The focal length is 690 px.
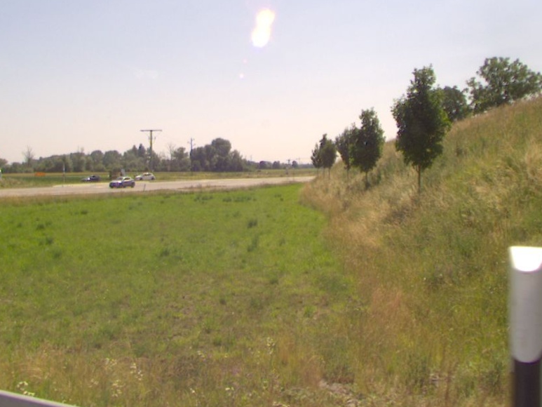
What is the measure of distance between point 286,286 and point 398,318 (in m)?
6.18

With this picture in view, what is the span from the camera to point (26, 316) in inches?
652

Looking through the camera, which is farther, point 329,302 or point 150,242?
point 150,242

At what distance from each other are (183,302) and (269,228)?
20689 mm

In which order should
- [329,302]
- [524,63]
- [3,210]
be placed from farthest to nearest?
[524,63]
[3,210]
[329,302]

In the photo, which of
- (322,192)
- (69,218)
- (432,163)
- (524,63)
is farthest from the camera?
(524,63)

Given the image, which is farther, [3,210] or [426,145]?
[3,210]

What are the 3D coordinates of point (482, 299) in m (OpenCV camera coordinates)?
(4.38, 1.94, 14.94)

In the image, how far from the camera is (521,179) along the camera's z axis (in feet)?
65.6

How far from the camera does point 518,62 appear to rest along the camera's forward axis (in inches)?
2802

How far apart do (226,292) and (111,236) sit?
15915mm

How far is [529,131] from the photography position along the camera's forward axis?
87.4 ft

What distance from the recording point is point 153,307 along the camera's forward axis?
18118mm

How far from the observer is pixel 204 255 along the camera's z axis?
28.2m

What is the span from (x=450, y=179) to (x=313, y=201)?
28.5 metres

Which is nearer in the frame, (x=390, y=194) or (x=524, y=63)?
(x=390, y=194)

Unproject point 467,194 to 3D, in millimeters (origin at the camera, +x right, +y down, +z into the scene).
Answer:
(5749, -264, 21008)

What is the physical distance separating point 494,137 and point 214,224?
18634 mm

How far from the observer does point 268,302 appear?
19.5 m

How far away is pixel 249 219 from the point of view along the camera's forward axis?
152 feet

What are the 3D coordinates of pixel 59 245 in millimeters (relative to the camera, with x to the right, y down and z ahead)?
(-9869, 1900, 31256)

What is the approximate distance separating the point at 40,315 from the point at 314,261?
12.0m

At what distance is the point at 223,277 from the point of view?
23.2 meters
